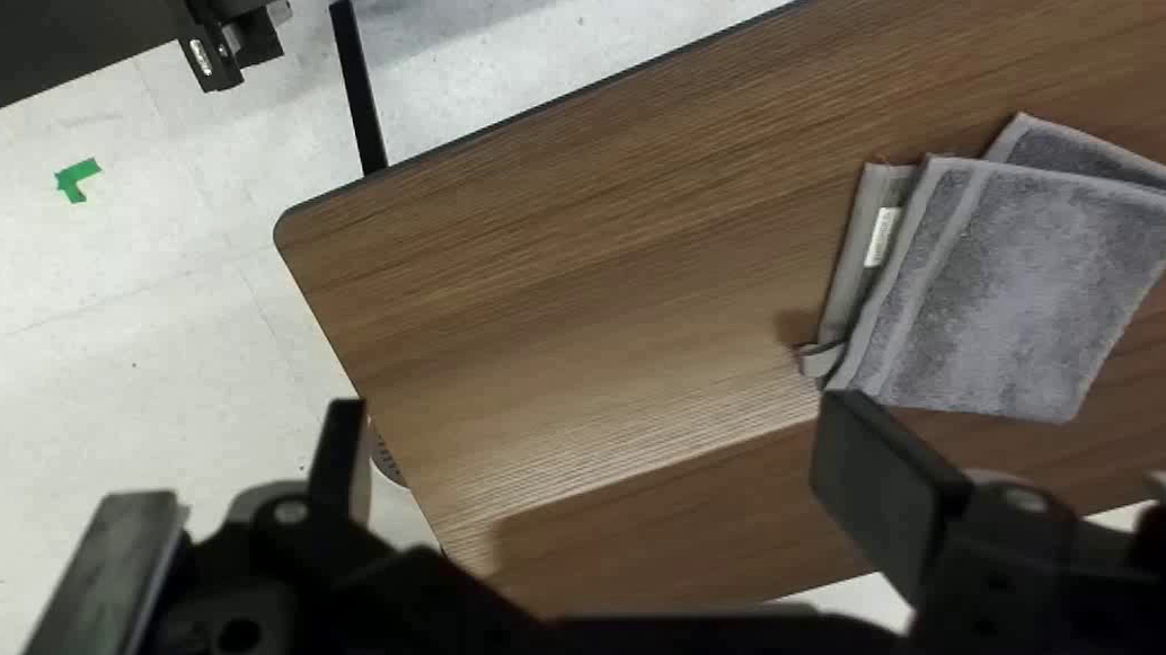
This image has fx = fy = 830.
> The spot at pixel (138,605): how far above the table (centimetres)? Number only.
45.4
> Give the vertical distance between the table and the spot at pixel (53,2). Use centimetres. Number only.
0.0
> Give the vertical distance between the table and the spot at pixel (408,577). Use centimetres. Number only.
45.1
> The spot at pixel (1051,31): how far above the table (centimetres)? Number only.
0.0
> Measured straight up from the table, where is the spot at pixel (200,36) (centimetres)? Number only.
5.3
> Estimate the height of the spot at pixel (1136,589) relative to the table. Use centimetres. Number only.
44.0
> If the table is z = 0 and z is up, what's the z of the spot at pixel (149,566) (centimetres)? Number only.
44.7
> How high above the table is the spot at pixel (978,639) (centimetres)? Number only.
46.2
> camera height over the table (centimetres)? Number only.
52.0
